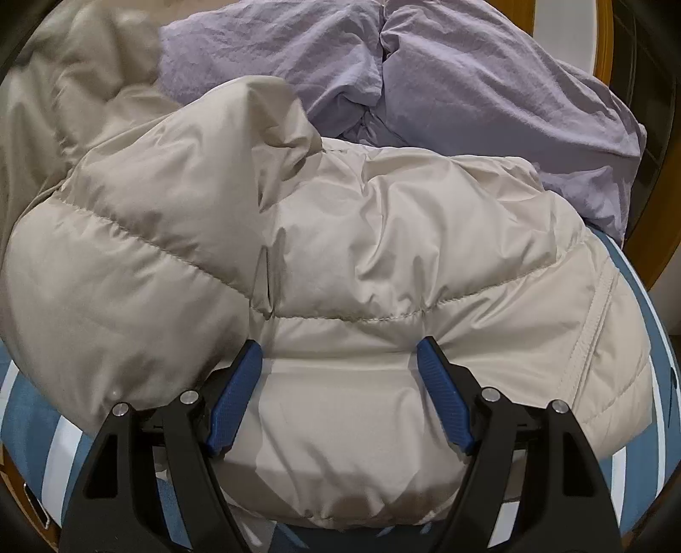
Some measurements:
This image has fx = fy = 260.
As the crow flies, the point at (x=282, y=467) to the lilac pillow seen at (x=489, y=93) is 43.7 cm.
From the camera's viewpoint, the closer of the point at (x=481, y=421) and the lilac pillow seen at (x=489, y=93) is the point at (x=481, y=421).
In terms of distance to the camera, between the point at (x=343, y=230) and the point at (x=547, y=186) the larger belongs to the point at (x=547, y=186).
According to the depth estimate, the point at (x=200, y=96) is 30.8 cm from the camera.
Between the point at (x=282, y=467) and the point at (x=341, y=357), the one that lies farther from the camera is the point at (x=341, y=357).
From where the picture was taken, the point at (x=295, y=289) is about 11.8 cm away.
